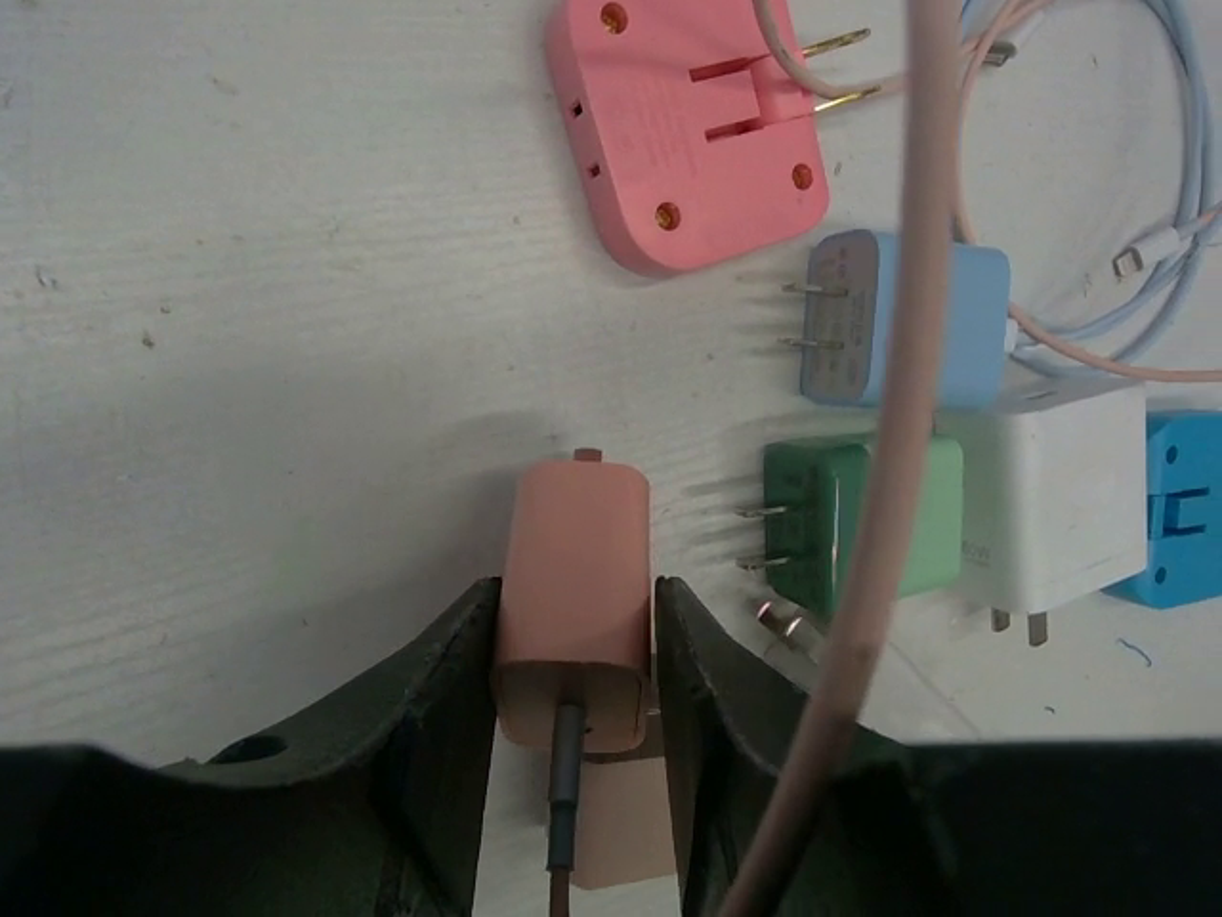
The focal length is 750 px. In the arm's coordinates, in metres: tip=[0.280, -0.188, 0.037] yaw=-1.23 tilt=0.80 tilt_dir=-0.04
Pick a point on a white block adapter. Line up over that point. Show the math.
White block adapter: at (1054, 459)
Where the gripper would land: (582, 587)
Gap right in the picture ≈ 0.129 m
Gap up in the picture ≈ 0.022 m
Picture right, in the arm's axes = (cos(yaw), sin(yaw)) = (cos(-1.23), sin(-1.23)) = (0.334, -0.942)
Picture up, in the arm's axes = (-sin(yaw), cos(yaw)) = (0.942, 0.334)
Move = gap right × picture right + gap up × picture up = 0.129 × (0.334, -0.942) + 0.022 × (0.942, 0.334) = (0.064, -0.114) m
New position = tip + move = (0.280, -0.188) + (0.064, -0.114) = (0.344, -0.302) m
Length of the move = √(0.064² + (-0.114)²) = 0.131 m
Lined up already (within 0.02 m)? 0.131 ≥ 0.02, so no
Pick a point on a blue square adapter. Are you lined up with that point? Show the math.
Blue square adapter: at (854, 266)
Where the gripper would land: (582, 587)
Gap right in the picture ≈ 0.070 m
Gap up in the picture ≈ 0.069 m
Picture right, in the arm's axes = (cos(yaw), sin(yaw)) = (cos(-1.23), sin(-1.23)) = (0.334, -0.942)
Picture up, in the arm's axes = (-sin(yaw), cos(yaw)) = (0.942, 0.334)
Move = gap right × picture right + gap up × picture up = 0.070 × (0.334, -0.942) + 0.069 × (0.942, 0.334) = (0.088, -0.043) m
New position = tip + move = (0.280, -0.188) + (0.088, -0.043) = (0.368, -0.231) m
Length of the move = √(0.088² + (-0.043)²) = 0.098 m
Lined up (within 0.02 m)? 0.098 ≥ 0.02, so no
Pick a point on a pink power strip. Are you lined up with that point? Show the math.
Pink power strip: at (694, 142)
Where the gripper would land: (582, 587)
Gap right in the picture ≈ 0.028 m
Gap up in the picture ≈ 0.092 m
Picture right, in the arm's axes = (cos(yaw), sin(yaw)) = (cos(-1.23), sin(-1.23)) = (0.334, -0.942)
Picture up, in the arm's axes = (-sin(yaw), cos(yaw)) = (0.942, 0.334)
Move = gap right × picture right + gap up × picture up = 0.028 × (0.334, -0.942) + 0.092 × (0.942, 0.334) = (0.096, 0.004) m
New position = tip + move = (0.280, -0.188) + (0.096, 0.004) = (0.376, -0.184) m
Length of the move = √(0.096² + 0.004²) = 0.096 m
Lined up (within 0.02 m)? 0.096 ≥ 0.02, so no
